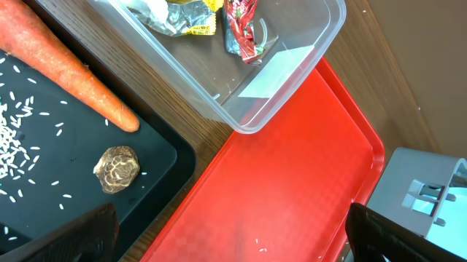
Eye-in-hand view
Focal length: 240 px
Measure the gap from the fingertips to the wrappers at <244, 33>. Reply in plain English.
The gap from the gripper tips to the wrappers at <244, 33> is around 24.6 cm.
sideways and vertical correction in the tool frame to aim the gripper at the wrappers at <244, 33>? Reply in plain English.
The sideways and vertical offset from the gripper's axis to the wrappers at <244, 33> is 1.3 cm right and 5.4 cm up.
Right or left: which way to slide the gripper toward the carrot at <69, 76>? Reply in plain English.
Relative to the gripper, the carrot at <69, 76> is on the left.
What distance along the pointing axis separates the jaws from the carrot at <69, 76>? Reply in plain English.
Along the tool axis, the carrot at <69, 76> sits beyond the tool tip by 12.6 cm.
